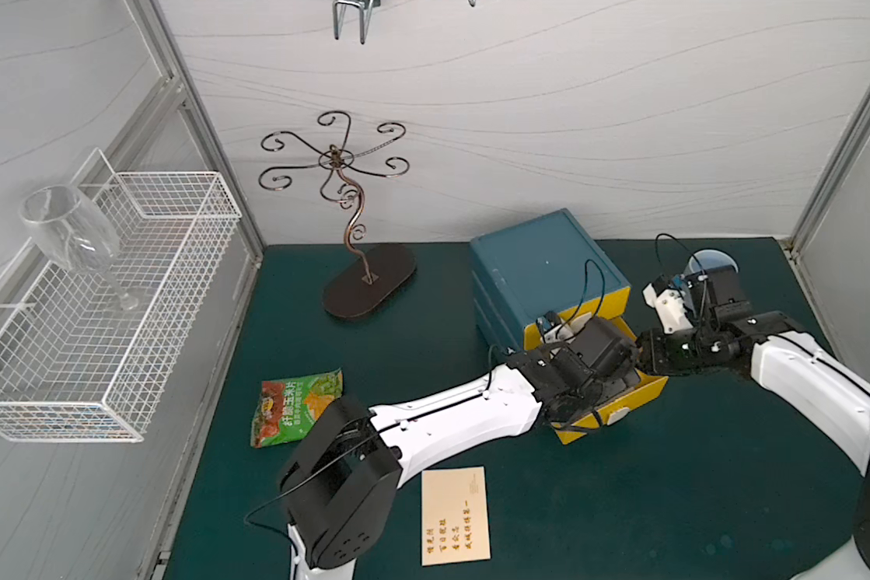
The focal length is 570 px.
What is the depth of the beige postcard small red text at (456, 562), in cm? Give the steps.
Edges: (422, 566), (489, 557)
Physical size ≈ 9.8 cm
Apparent size = √((489 - 422)² + (566 - 557)²) = 68 px
Distance = focal length × physical size / apparent size = 570 × 9.8 / 68 = 82.1 cm
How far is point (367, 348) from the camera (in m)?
1.103
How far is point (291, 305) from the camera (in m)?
1.113
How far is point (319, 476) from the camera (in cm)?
49.9
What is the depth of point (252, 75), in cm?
95.8
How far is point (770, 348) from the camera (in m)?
0.613
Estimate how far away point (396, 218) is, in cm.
120.2
